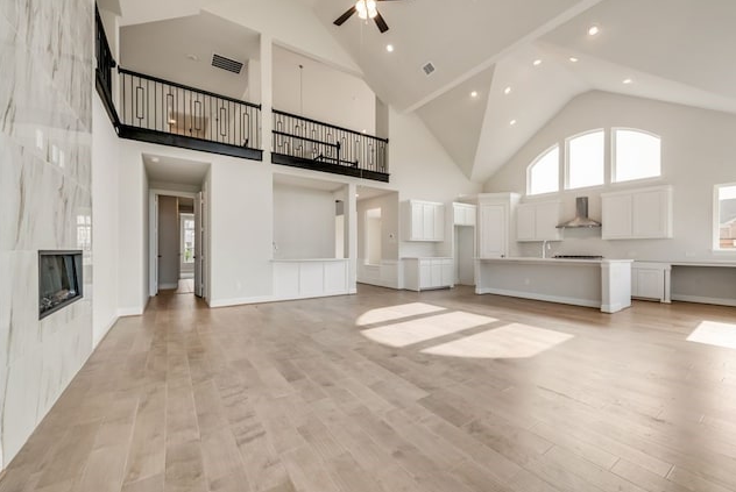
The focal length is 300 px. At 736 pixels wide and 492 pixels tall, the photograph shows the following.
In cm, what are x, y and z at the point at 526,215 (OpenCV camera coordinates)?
(454, -86, 858)

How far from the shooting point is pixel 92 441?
1.65 meters

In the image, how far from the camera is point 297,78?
8.40 meters

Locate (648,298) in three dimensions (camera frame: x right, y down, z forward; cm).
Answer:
(593, 111, 634)

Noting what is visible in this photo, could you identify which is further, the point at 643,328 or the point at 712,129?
the point at 712,129

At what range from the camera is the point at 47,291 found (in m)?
2.03

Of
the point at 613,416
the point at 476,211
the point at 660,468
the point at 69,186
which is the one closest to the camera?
the point at 660,468

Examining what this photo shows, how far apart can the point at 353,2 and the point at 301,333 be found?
256 inches

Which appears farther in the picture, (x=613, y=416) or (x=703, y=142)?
(x=703, y=142)

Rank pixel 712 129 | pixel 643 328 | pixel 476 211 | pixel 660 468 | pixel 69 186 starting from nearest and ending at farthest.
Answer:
pixel 660 468, pixel 69 186, pixel 643 328, pixel 712 129, pixel 476 211

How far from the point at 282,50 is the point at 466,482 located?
339 inches

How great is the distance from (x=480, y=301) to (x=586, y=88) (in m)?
6.25

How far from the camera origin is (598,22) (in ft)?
16.1

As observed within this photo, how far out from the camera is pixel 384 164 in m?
8.00

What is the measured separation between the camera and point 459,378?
8.00 ft

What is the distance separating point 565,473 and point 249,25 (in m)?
7.63

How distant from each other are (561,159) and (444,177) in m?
3.13

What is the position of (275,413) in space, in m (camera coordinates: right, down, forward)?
(-0.59, 1.07, 1.92)

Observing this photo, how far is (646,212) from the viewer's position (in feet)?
21.6

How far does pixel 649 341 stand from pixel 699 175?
503cm

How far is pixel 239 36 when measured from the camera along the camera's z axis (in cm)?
605

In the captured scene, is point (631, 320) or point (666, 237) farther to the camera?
point (666, 237)

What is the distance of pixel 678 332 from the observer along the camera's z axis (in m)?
3.84
